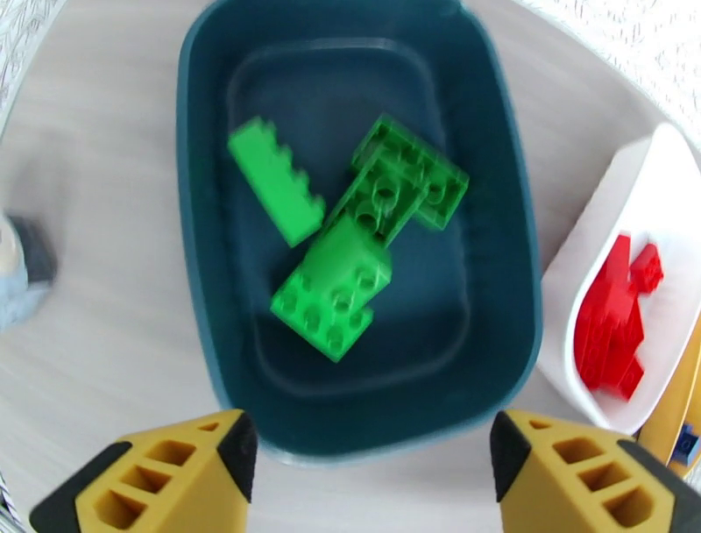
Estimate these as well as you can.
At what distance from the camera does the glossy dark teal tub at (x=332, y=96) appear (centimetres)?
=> Estimated at 21 centimetres.
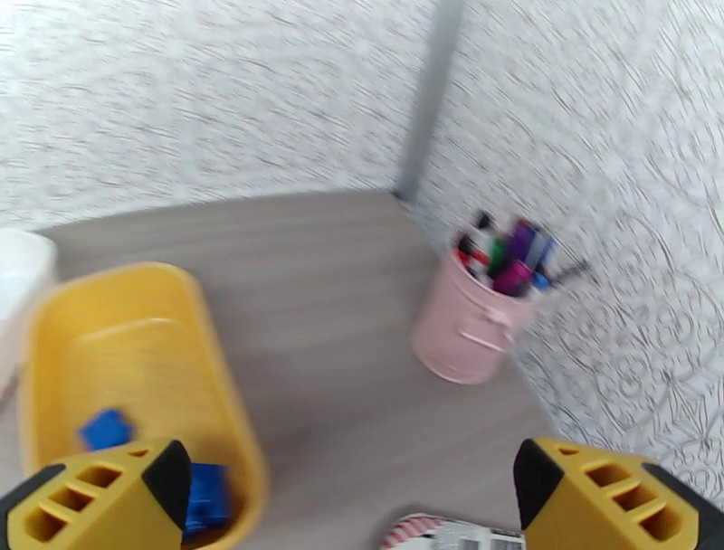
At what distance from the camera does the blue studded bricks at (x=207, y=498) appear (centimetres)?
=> Estimated at 19 centimetres.
